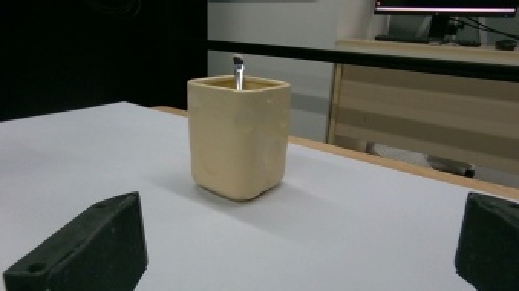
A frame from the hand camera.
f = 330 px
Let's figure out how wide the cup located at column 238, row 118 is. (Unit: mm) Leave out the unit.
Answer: 95
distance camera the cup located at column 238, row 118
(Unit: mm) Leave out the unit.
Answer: 288
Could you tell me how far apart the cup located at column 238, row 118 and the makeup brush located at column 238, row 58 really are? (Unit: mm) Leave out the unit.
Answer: 107
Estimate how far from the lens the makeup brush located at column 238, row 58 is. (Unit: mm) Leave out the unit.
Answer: 360
